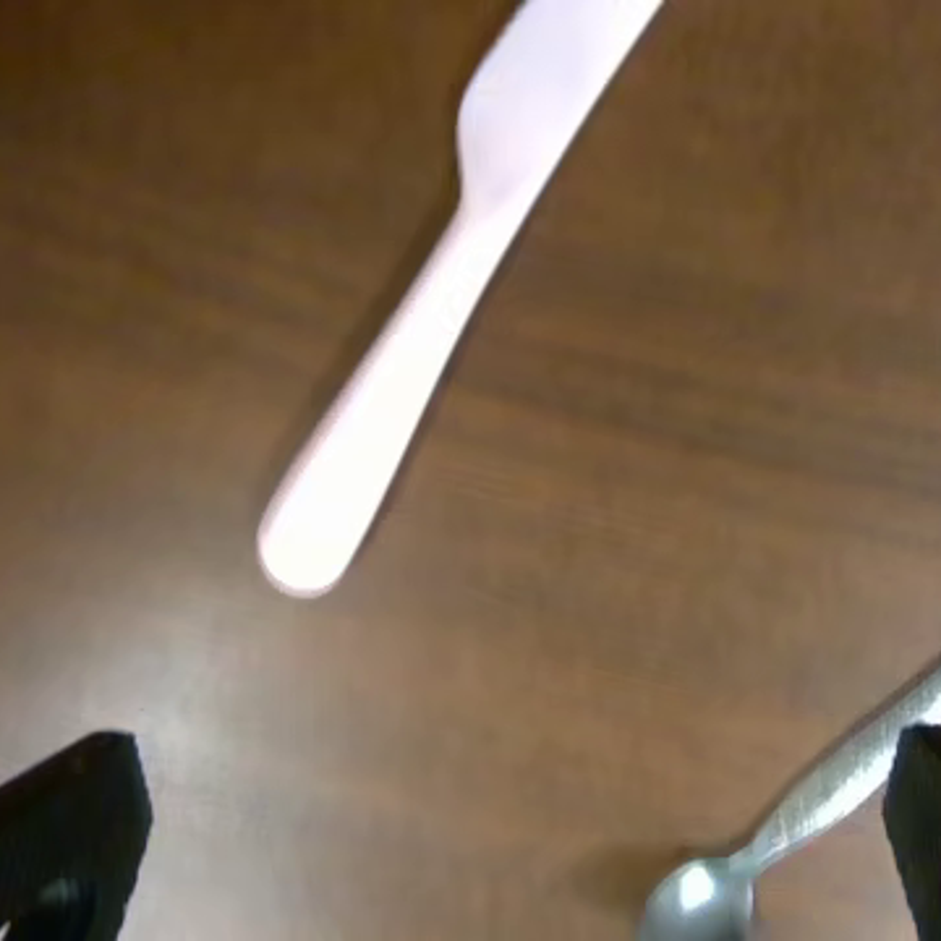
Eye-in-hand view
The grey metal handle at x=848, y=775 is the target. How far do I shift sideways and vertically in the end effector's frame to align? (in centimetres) right 7.5, then down 7.4
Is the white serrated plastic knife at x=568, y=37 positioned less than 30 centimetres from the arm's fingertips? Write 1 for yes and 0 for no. 1
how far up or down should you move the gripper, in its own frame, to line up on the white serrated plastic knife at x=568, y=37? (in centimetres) up 7.6
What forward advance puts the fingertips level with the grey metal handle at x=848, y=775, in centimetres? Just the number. 7.2
